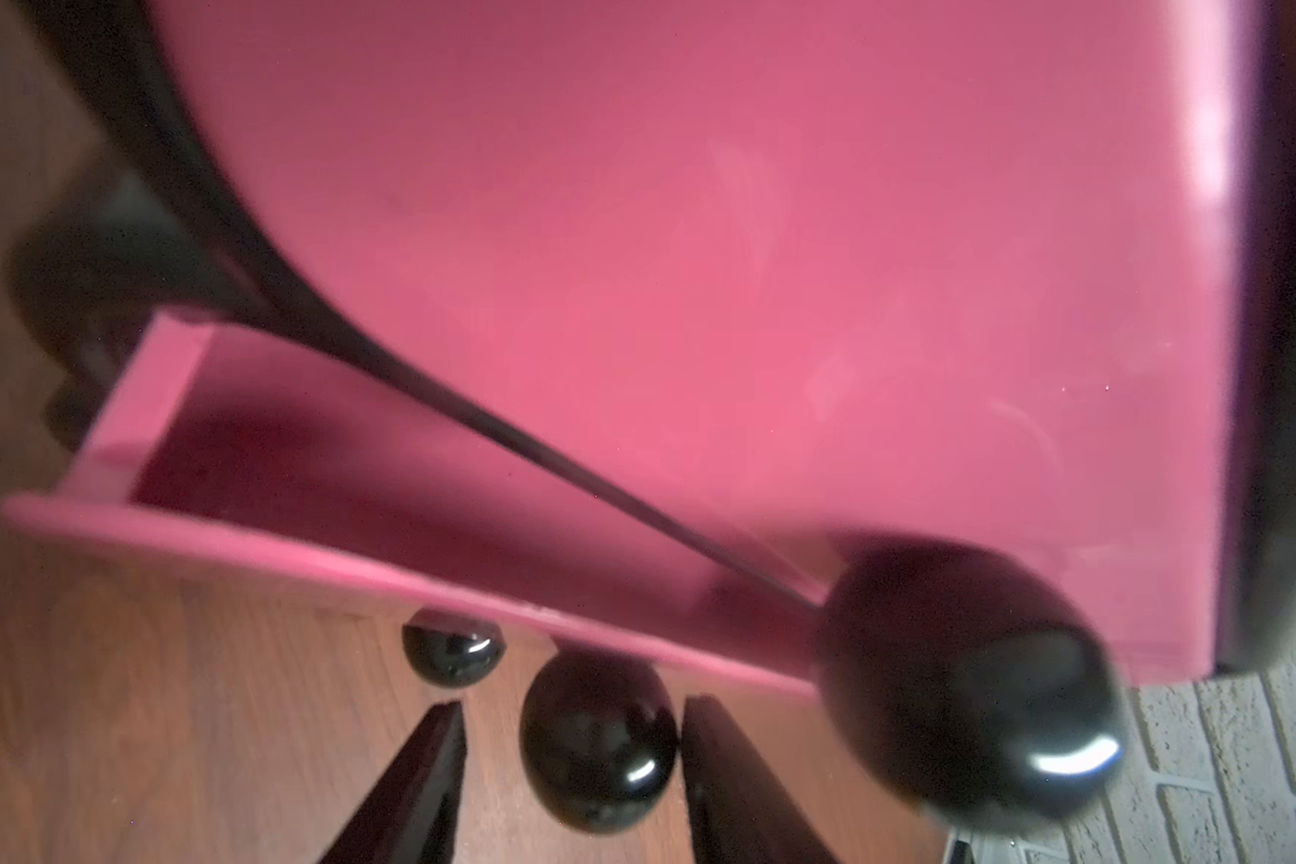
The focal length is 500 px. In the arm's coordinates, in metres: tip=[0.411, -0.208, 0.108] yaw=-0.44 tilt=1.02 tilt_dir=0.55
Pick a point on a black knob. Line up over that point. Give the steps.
Black knob: pixel (596, 717)
Going straight down, the gripper lands at: (580, 711)
Gap right in the image ≈ -0.005 m, ignoring height (the point only appears right of the landing spot because of the viewpoint)
Gap up in the image ≈ 0.001 m
Image right, in the arm's axes = (cos(yaw), sin(yaw)) = (cos(-0.44), sin(-0.44)) = (0.905, -0.426)
Image up, in the arm's axes = (-sin(yaw), cos(yaw)) = (0.426, 0.905)
Move = gap right × image right + gap up × image up = -0.005 × (0.905, -0.426) + 0.001 × (0.426, 0.905) = (-0.004, 0.003) m
Target = tip + move = (0.411, -0.208) + (-0.004, 0.003) = (0.407, -0.205) m
Length of the move = √((-0.004)² + 0.003²) = 0.005 m
Lined up to begin with (within 0.02 m)? 0.005 < 0.02, so yes
